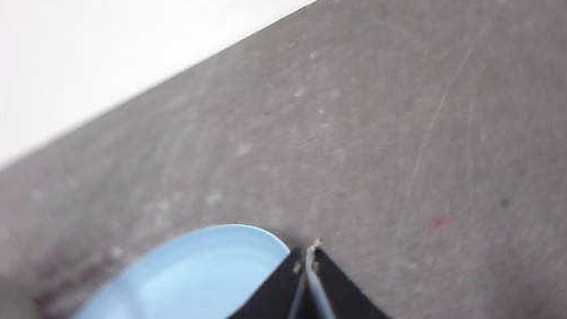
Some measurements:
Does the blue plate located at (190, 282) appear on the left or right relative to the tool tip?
left

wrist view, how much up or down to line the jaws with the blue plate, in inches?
5.3 down

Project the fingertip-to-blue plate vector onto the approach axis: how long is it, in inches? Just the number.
7.2

